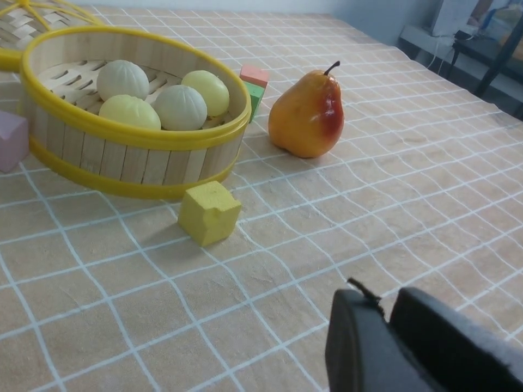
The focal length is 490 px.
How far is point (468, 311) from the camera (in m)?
0.42
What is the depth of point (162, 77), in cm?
57.6
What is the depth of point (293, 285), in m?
0.39
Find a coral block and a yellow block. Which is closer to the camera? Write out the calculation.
Coral block: at (252, 74), depth ≈ 61.5 cm
Yellow block: at (208, 214), depth ≈ 38.7 cm
Compare the depths: 38.7 < 61.5
Closer: yellow block
